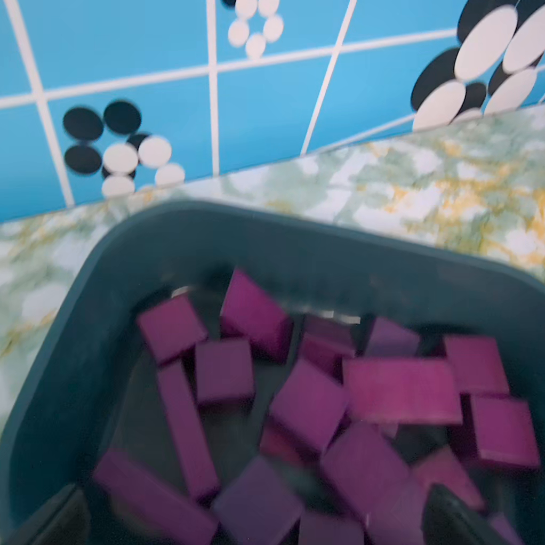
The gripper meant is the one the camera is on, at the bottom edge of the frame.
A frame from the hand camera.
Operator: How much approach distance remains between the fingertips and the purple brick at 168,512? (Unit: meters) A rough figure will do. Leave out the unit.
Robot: 0.03
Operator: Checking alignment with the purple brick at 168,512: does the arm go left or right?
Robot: left
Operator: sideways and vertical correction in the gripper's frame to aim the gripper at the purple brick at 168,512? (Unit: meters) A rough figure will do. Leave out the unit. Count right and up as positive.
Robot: -0.03, -0.06
